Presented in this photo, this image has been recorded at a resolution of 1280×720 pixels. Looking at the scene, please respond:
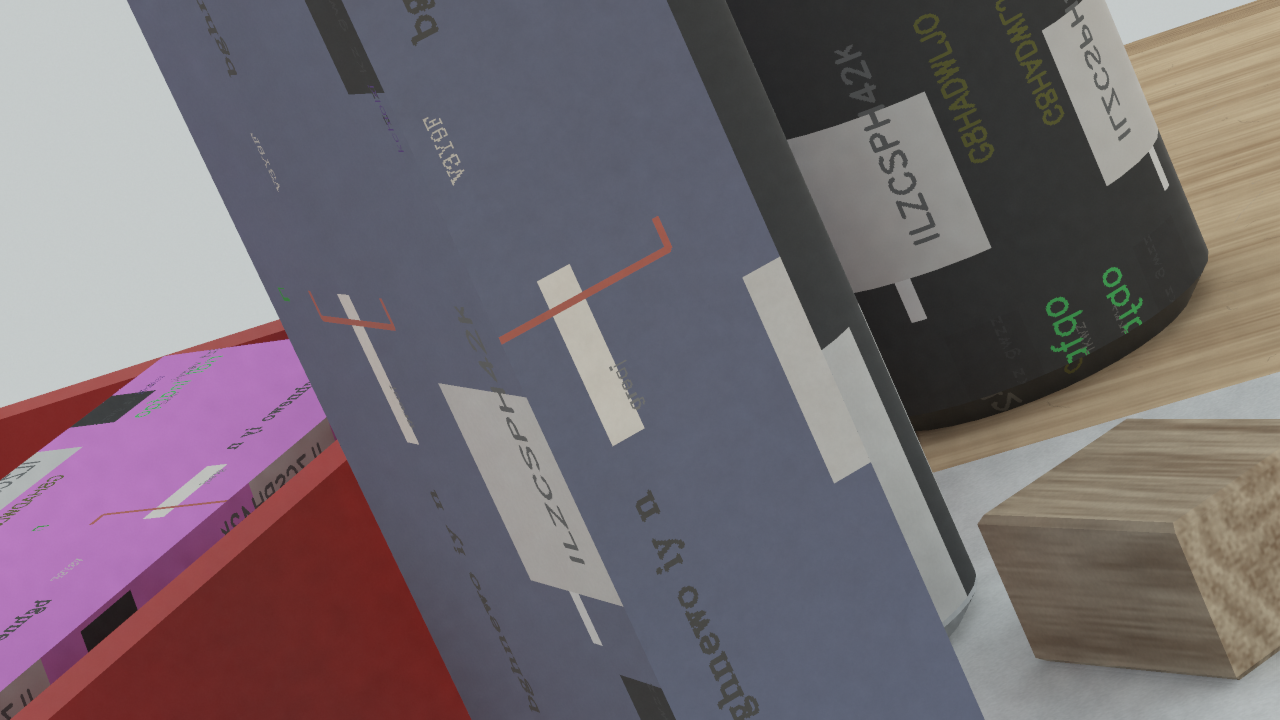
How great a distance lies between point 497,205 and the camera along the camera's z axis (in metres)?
0.452

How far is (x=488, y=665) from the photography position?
529mm

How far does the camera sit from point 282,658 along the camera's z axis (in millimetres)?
571

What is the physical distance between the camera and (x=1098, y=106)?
726 millimetres

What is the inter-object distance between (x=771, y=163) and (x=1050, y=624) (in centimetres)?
8.9

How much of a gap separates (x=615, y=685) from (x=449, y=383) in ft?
0.150

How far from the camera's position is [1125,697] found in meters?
0.565

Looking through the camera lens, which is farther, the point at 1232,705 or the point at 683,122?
the point at 1232,705

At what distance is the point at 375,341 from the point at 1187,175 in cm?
38.8

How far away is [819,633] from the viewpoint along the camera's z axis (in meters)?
0.473

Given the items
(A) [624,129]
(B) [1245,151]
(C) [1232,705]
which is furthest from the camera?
(B) [1245,151]

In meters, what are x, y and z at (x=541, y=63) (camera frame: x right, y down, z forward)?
(-0.012, -0.037, 0.454)

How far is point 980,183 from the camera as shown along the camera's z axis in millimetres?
716

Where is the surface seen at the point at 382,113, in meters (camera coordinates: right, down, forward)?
(-0.032, -0.031, 0.450)

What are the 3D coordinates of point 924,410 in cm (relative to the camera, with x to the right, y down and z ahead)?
(5.8, 1.0, 73.5)

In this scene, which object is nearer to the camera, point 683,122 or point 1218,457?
point 683,122

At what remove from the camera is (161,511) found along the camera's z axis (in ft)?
2.031

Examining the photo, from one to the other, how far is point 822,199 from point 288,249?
229mm

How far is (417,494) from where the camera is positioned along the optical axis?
518mm

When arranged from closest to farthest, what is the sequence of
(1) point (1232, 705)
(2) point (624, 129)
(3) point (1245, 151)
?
(2) point (624, 129), (1) point (1232, 705), (3) point (1245, 151)

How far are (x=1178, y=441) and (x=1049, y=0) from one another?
0.163m

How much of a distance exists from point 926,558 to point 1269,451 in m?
0.079

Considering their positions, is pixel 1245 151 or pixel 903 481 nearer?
pixel 903 481
